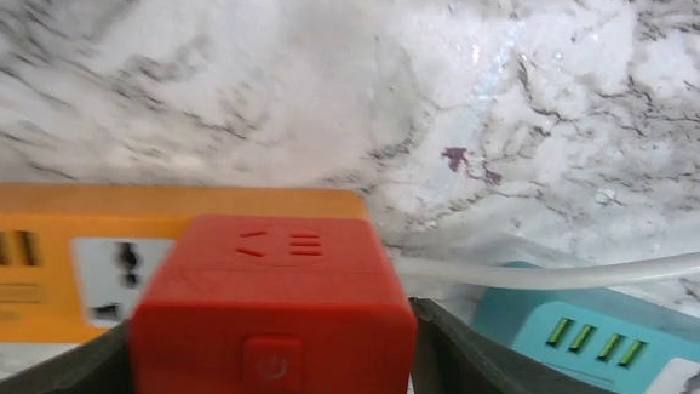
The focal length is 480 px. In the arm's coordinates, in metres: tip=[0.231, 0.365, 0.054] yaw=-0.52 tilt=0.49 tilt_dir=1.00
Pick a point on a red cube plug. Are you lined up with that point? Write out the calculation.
Red cube plug: at (273, 324)
Going straight down, the gripper lands at: (297, 311)
Offset right in the image ≈ -0.003 m
Offset up in the image ≈ 0.024 m (measured parallel to the ground, though from here the point appears below the landing spot)
Image right, in the arm's axes = (cos(yaw), sin(yaw)) = (cos(-0.52), sin(-0.52)) = (0.868, -0.497)
Image up, in the arm's axes = (-sin(yaw), cos(yaw)) = (0.497, 0.868)
Move = offset right * image right + offset up * image up = -0.003 * (0.868, -0.497) + 0.024 * (0.497, 0.868) = (0.009, 0.022) m
Goal = tip + move = (0.231, 0.365) + (0.009, 0.022) = (0.240, 0.387) m
Distance to move = sqrt(0.009^2 + 0.022^2) = 0.024 m
Lined up (within 0.02 m)? 0.024 >= 0.02, so no
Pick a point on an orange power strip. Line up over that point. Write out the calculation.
Orange power strip: at (47, 263)
Going straight down, the gripper lands at: (297, 311)
Offset right in the image ≈ -0.081 m
Offset up in the image ≈ 0.014 m
Image right, in the arm's axes = (cos(yaw), sin(yaw)) = (cos(-0.52), sin(-0.52)) = (0.868, -0.497)
Image up, in the arm's axes = (-sin(yaw), cos(yaw)) = (0.497, 0.868)
Move = offset right * image right + offset up * image up = -0.081 * (0.868, -0.497) + 0.014 * (0.497, 0.868) = (-0.063, 0.052) m
Goal = tip + move = (0.231, 0.365) + (-0.063, 0.052) = (0.168, 0.417) m
Distance to move = sqrt((-0.063)^2 + 0.052^2) = 0.082 m
Lined up before the move (within 0.02 m)? 0.082 >= 0.02, so no
